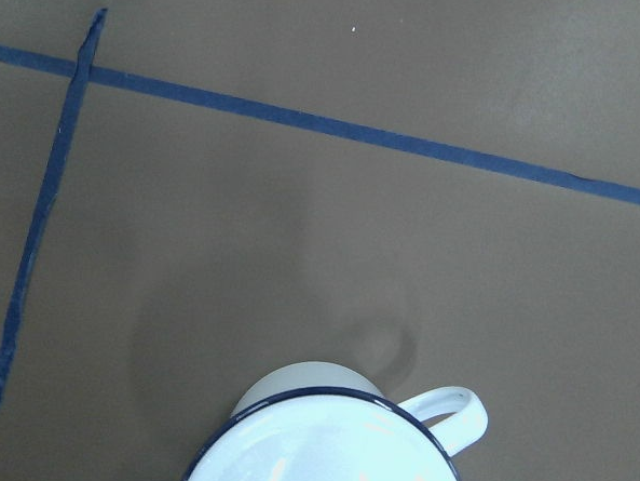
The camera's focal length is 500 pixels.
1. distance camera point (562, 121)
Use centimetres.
Point (562, 121) lies at roughly 29.6 cm from the camera.
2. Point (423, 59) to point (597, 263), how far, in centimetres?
Measured point to point, point (423, 59) and point (597, 263) are 15.7 cm apart.
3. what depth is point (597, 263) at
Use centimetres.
Point (597, 263) has a depth from the camera of 29.2 cm.
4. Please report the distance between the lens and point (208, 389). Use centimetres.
Looking through the camera, point (208, 389) is about 27.7 cm away.
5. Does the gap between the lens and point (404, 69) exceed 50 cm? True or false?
false
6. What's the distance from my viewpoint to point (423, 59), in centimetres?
The estimated depth of point (423, 59) from the camera is 29.5 cm.
